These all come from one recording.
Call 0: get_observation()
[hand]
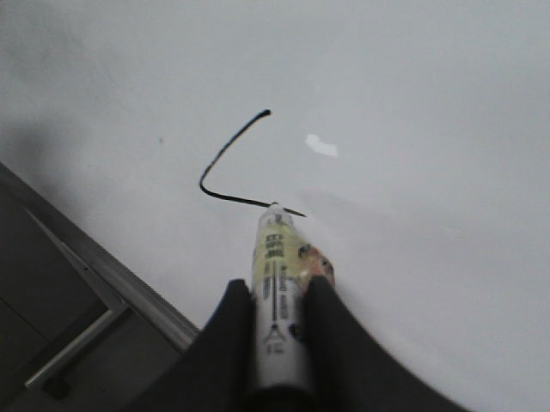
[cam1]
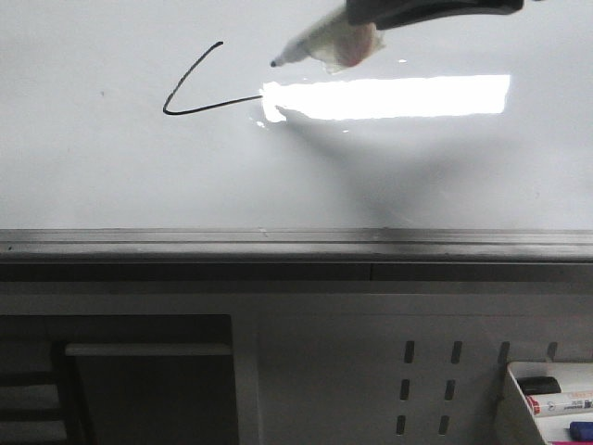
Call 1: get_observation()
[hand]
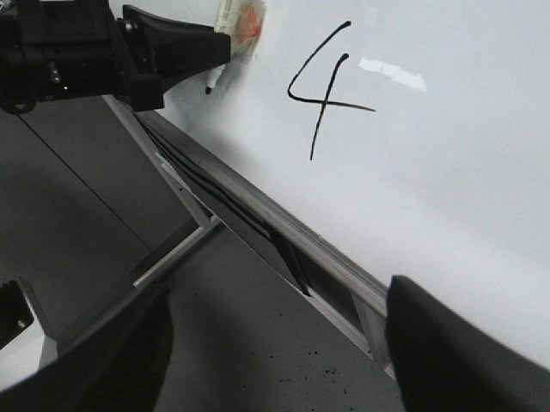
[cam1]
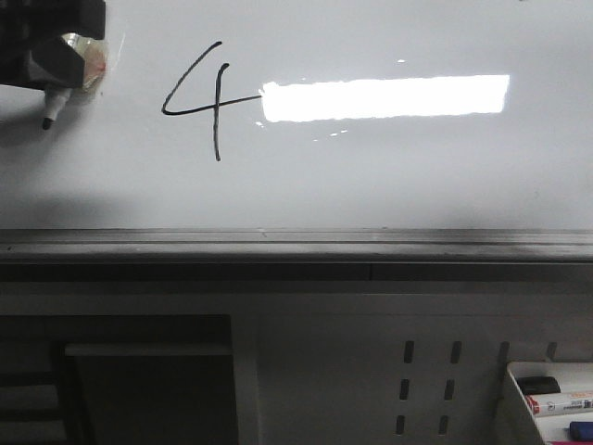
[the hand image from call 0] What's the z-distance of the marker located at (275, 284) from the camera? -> about 10.5 cm
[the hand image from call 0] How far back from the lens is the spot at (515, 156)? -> about 16.1 cm
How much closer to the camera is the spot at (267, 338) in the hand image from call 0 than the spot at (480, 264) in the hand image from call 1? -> 14.2 cm
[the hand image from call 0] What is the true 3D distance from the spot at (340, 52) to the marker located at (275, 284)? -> about 13.9 cm
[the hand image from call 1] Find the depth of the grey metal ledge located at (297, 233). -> about 33.0 cm
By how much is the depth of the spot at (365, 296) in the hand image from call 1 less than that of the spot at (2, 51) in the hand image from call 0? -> 15.2 cm
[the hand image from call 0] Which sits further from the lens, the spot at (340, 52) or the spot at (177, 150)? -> the spot at (177, 150)
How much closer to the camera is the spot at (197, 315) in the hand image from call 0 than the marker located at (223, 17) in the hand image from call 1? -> 5.1 cm
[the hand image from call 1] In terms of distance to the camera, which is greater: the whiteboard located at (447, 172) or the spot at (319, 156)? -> the spot at (319, 156)
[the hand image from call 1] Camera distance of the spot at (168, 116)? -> about 46.6 cm
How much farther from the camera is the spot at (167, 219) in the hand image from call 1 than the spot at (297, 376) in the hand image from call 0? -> 124.7 cm
